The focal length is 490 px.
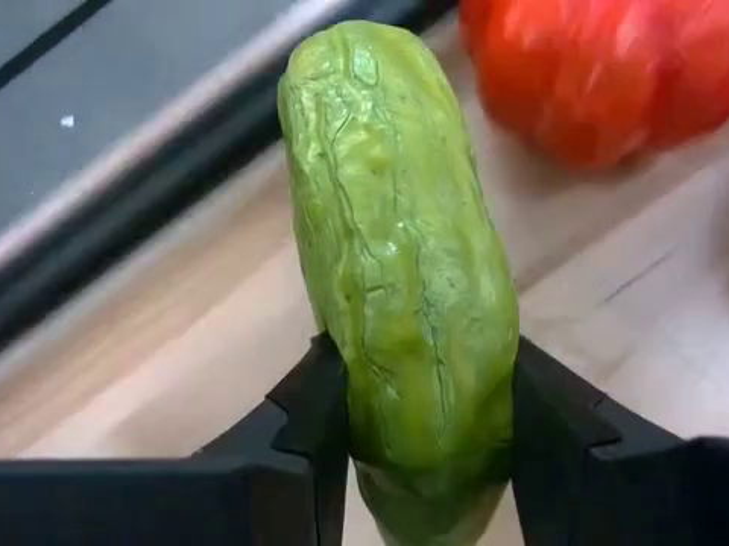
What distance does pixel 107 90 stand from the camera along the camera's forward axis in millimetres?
1232

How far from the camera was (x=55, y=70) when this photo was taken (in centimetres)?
128.6

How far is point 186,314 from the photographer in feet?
0.617

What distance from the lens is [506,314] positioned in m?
0.089

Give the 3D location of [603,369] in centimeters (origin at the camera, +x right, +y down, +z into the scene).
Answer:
(7.4, 3.0, 15.0)

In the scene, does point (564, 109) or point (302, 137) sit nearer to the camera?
point (302, 137)

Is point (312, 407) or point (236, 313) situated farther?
point (236, 313)

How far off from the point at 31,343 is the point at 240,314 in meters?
0.093

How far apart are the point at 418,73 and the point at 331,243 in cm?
3.8

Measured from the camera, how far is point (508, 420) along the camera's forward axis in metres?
0.086

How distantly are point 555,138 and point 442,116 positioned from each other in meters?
0.052

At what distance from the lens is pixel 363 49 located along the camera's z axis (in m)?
0.097

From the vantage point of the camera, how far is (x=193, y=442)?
0.579 feet

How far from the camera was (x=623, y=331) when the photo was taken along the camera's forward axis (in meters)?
0.151

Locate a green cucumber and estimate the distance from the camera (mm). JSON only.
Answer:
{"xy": [397, 260], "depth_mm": 87}

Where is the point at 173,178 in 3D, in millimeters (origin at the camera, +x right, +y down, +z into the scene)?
(-72, -36, 189)

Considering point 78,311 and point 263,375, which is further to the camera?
point 78,311

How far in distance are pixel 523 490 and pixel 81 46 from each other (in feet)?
5.076
